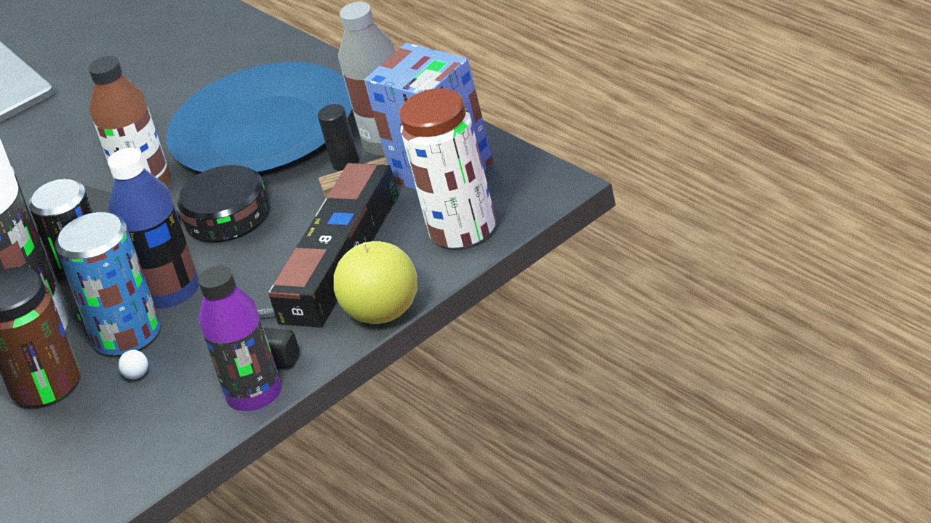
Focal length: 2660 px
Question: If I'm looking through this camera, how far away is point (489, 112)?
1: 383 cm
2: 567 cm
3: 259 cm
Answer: 1

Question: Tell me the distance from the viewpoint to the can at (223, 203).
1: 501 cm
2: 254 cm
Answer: 2

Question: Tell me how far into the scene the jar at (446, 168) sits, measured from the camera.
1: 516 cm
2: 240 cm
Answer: 2

